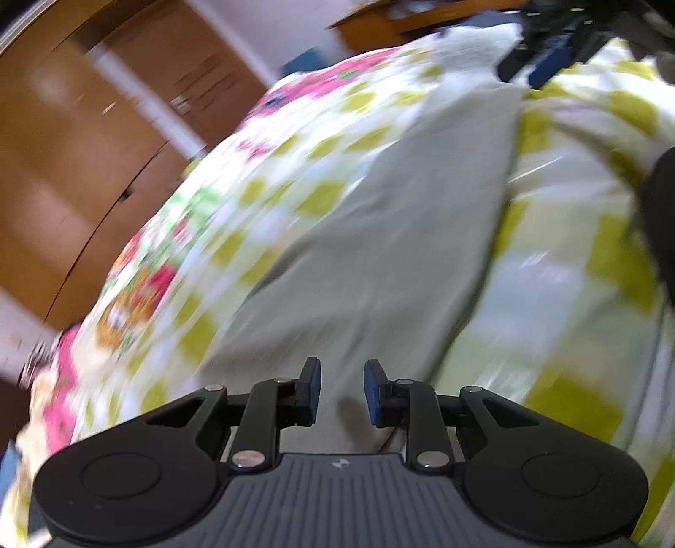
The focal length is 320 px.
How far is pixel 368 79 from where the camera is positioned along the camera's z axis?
577mm

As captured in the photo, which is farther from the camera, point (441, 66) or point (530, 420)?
point (441, 66)

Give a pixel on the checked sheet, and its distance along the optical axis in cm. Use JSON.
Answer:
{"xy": [589, 253], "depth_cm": 13.7}

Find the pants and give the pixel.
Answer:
(392, 236)

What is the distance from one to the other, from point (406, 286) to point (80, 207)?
2.32 m

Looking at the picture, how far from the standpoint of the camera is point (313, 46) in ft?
6.32

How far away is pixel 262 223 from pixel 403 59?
1.715 ft

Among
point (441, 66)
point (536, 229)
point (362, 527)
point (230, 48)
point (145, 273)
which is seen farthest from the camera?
point (230, 48)

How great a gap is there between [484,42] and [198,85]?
9.359ft

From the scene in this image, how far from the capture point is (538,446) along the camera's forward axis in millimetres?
57

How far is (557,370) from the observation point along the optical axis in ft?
0.40

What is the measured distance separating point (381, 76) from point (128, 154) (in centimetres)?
198.3

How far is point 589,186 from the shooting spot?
15.7 centimetres

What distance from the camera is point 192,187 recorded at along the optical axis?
0.90 meters

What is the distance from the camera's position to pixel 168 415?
2.95 inches

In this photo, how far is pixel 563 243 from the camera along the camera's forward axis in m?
0.15

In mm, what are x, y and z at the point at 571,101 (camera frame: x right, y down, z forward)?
(221, -186, 197)

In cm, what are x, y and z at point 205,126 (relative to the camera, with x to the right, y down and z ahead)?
(-123.9, -153.6, 237.4)

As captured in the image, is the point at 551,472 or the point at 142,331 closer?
the point at 551,472
